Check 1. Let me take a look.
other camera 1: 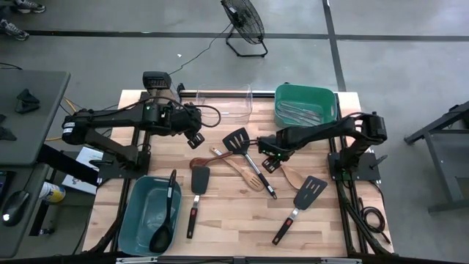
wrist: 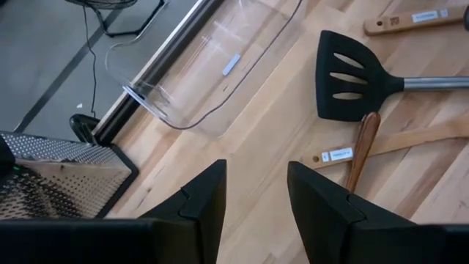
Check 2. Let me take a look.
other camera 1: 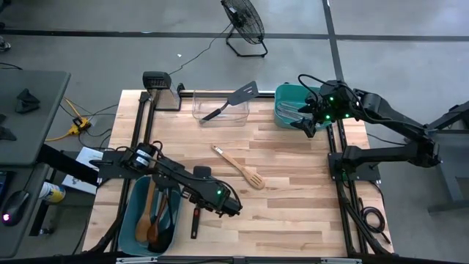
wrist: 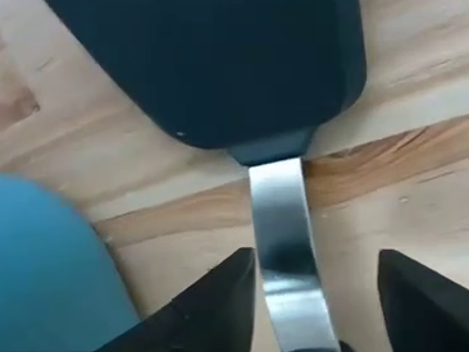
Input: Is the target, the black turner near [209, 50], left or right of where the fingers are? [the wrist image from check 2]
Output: left
